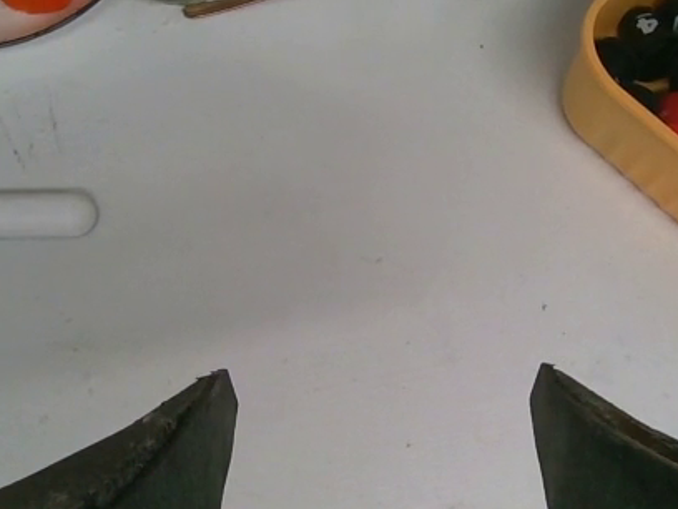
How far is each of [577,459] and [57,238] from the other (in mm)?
340

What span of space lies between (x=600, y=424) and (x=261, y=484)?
26.7cm

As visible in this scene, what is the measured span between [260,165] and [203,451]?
0.985 feet

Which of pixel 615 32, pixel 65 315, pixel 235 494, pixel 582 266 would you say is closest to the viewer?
pixel 235 494

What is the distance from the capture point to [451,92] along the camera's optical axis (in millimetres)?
433

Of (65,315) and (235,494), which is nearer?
(235,494)

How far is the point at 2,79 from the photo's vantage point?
412 mm

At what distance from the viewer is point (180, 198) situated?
0.391m

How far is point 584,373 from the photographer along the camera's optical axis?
1.214 ft

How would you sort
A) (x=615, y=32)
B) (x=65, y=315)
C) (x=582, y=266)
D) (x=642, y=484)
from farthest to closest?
(x=615, y=32), (x=582, y=266), (x=65, y=315), (x=642, y=484)

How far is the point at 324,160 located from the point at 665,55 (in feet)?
0.758

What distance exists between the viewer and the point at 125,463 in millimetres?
90

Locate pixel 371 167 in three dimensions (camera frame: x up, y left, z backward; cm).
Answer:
(5.4, -2.0, -40.9)

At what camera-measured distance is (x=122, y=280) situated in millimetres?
371

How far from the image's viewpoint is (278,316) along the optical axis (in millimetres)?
369

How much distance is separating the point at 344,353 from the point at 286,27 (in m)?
0.224

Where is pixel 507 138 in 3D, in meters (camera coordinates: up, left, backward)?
(0.074, -0.109, -0.423)

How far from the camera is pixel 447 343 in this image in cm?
37.1

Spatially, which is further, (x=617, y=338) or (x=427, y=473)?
(x=617, y=338)

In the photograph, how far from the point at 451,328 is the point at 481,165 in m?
0.110

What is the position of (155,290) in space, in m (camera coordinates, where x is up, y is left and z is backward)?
(-0.021, 0.104, -0.370)

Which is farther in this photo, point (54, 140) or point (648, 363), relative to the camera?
point (54, 140)

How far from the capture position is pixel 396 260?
1.270ft
